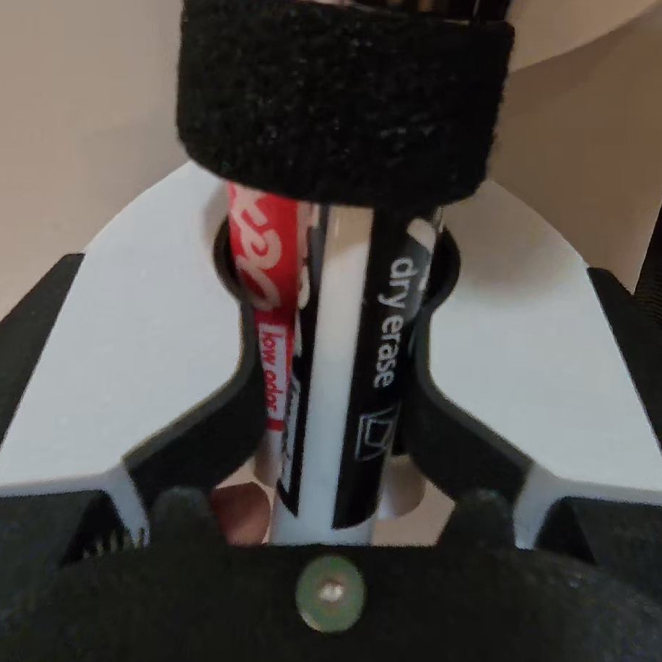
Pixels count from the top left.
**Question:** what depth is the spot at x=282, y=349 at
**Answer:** 9.6 centimeters

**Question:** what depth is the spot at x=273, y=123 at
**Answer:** 6.0 centimeters

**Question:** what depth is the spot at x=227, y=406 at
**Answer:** 7.5 centimeters

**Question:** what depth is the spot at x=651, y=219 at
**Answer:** 16.6 centimeters

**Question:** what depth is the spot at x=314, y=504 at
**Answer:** 9.9 centimeters

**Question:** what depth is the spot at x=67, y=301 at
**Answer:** 8.7 centimeters

